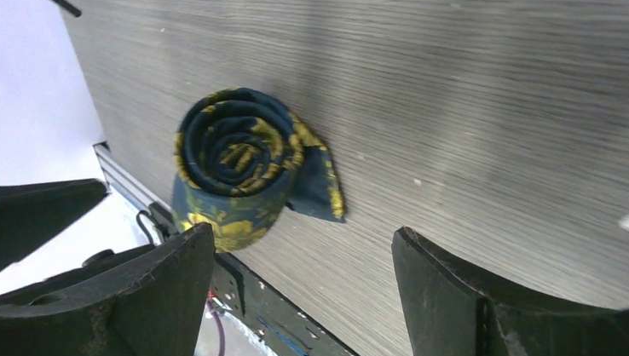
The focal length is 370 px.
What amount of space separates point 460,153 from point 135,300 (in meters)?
0.133

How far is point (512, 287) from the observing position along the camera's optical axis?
0.270 feet

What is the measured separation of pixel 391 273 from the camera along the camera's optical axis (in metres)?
0.221

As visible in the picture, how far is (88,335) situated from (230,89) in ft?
0.572

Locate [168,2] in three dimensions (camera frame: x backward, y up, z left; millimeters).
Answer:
(-272, 129, 108)

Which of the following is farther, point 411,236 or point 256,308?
point 256,308

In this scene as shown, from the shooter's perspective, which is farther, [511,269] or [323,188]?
[323,188]

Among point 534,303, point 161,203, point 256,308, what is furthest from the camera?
point 161,203

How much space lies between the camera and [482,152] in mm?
151

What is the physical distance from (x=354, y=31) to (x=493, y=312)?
5.41 inches

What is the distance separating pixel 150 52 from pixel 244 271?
0.226 metres

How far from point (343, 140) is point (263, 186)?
5.0cm

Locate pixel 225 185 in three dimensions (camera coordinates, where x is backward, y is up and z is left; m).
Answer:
(-0.191, -0.004, 0.046)

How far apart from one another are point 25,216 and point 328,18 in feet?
0.577

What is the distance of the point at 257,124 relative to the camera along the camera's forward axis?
8.60 inches

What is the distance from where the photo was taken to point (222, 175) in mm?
202

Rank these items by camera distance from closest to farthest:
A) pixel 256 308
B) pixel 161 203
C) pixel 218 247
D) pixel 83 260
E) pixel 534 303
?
1. pixel 534 303
2. pixel 218 247
3. pixel 256 308
4. pixel 161 203
5. pixel 83 260

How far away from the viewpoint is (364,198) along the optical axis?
210 millimetres

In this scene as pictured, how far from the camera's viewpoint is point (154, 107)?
37.0 cm

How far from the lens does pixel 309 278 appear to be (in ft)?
0.957

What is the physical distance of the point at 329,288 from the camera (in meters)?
0.277

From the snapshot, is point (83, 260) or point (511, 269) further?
point (83, 260)

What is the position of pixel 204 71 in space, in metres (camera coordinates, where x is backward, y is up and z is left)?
(-0.274, 0.079, 0.081)
